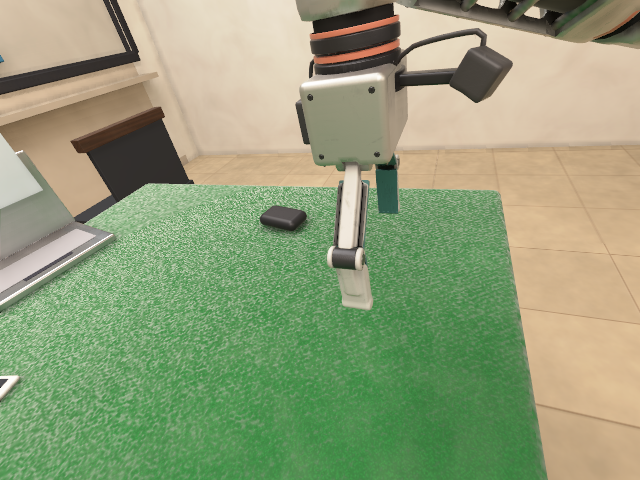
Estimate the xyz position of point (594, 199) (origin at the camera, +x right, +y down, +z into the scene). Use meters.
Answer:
(1.537, -0.227, 1.756)

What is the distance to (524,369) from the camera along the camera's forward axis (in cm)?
34.5

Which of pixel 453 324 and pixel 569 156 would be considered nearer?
pixel 453 324

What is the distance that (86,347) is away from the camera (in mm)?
474

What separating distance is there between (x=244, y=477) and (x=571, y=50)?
2.771m

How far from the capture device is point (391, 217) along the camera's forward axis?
2.037ft

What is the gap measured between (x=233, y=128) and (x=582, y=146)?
2965 mm

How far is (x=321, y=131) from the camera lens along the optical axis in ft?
0.732

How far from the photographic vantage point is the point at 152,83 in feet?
9.656

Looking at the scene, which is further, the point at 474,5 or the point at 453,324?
the point at 453,324

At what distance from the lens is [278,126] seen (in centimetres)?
300.7

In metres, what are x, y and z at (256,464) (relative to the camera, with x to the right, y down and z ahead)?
(-0.063, 0.223, 0.311)

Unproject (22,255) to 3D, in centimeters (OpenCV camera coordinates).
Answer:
(-66.8, 3.5, 70.5)

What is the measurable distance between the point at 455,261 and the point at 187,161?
3462 millimetres

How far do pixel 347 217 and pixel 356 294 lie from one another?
0.066 meters

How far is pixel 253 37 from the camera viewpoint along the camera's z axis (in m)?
2.594

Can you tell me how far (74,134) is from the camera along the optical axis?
236.8 centimetres

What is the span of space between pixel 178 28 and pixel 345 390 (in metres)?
3.397

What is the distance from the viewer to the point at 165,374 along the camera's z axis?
16.25 inches

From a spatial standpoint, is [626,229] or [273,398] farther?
[626,229]

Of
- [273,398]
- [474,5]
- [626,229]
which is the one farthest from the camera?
[626,229]

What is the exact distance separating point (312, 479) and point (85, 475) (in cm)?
24.2

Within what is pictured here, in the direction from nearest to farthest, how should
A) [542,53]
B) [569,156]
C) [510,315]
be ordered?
[510,315] → [542,53] → [569,156]
